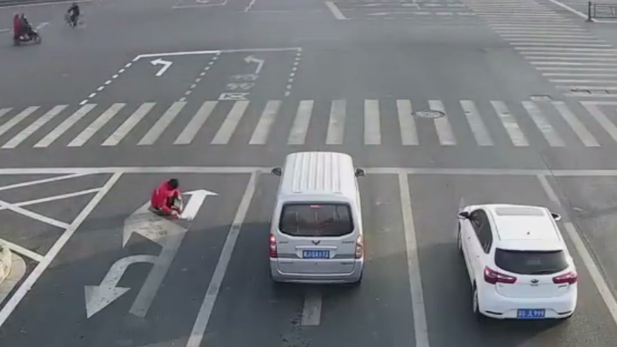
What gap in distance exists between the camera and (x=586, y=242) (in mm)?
15344

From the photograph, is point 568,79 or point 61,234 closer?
point 61,234

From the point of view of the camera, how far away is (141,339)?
12172 mm

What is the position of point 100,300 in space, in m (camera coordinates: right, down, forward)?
(-3.26, 1.99, 13.35)

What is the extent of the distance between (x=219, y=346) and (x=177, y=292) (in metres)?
1.89

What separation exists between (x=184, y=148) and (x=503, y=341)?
38.2 ft

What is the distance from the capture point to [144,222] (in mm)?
16625

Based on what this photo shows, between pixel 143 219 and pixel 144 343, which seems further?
pixel 143 219

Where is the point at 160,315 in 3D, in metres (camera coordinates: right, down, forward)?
(-2.23, 2.14, 12.87)

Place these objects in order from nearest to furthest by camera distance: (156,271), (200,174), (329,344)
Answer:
(329,344), (156,271), (200,174)

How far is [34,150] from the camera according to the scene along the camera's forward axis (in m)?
21.7

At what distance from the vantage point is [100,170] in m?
19.9

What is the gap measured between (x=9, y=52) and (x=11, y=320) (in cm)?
2612

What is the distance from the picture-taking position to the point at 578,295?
13.2 meters

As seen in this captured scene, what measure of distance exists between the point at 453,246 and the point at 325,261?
3164 mm

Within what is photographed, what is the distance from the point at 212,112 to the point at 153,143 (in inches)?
129

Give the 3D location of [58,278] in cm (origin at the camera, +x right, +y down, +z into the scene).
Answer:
(-417, 175, 1420)

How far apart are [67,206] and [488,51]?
2098 cm

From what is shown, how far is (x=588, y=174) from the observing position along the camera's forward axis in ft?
63.0

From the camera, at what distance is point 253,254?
14938 mm

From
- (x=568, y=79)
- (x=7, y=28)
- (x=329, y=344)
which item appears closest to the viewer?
(x=329, y=344)

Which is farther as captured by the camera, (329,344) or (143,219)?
(143,219)

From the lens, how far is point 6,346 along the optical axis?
12.0 metres
